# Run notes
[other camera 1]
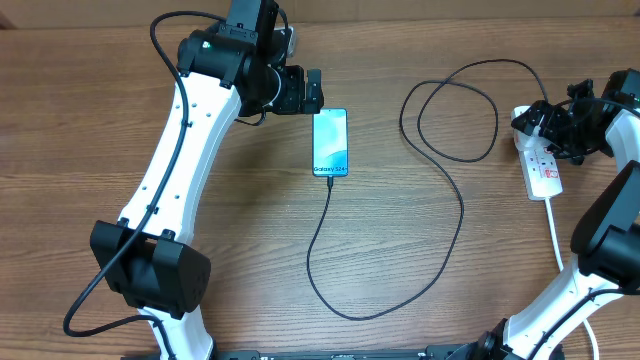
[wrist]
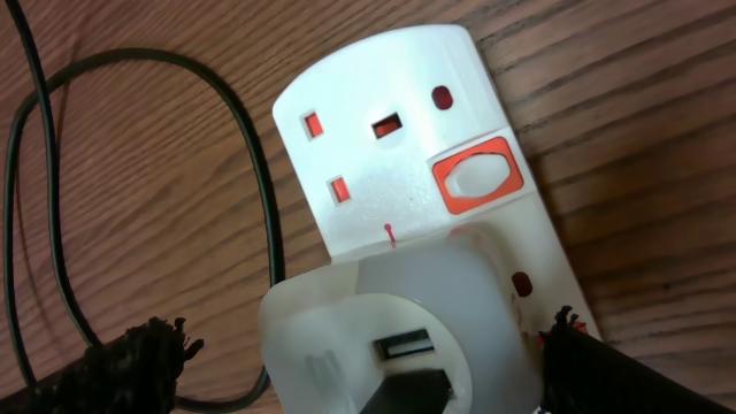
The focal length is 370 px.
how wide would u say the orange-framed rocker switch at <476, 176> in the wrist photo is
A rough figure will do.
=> ~0.02 m.
